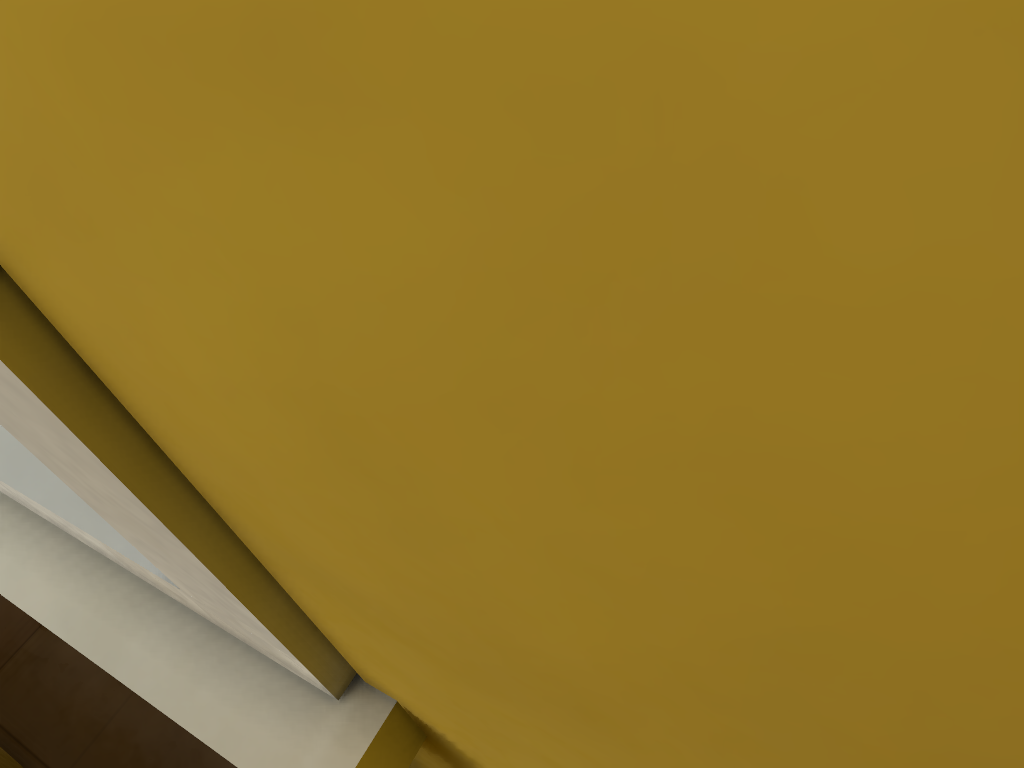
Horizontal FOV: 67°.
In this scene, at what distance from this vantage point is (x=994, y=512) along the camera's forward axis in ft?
0.36

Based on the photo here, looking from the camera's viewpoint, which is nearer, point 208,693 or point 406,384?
point 406,384

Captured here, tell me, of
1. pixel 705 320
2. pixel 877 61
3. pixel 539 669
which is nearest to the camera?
pixel 877 61

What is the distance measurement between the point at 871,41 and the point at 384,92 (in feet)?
0.21

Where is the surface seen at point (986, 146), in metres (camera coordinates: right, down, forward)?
(0.046, -0.023, 0.075)

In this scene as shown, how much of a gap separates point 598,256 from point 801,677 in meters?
0.12

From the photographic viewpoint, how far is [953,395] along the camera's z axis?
0.323ft

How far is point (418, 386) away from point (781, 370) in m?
0.09

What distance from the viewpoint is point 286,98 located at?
4.88 inches

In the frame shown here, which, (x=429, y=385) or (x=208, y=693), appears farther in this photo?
(x=208, y=693)

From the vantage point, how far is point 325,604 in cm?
42.4

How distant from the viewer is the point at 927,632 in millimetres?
141

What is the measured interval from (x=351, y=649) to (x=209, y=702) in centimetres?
16.7

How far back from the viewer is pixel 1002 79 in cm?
7.0

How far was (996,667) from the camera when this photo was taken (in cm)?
13.8

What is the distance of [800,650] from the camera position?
172 millimetres

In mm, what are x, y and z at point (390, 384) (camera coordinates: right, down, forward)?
(-28, 0, 181)

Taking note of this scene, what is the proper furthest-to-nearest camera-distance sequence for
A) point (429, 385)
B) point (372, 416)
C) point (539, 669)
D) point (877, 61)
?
point (539, 669) > point (372, 416) > point (429, 385) > point (877, 61)

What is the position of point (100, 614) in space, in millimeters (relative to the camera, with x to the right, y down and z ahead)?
(-344, 192, 646)

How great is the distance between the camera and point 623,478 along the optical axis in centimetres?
15.7

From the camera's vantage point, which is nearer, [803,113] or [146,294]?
[803,113]

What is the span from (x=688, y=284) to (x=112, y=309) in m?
0.20

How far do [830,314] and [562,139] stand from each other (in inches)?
1.62
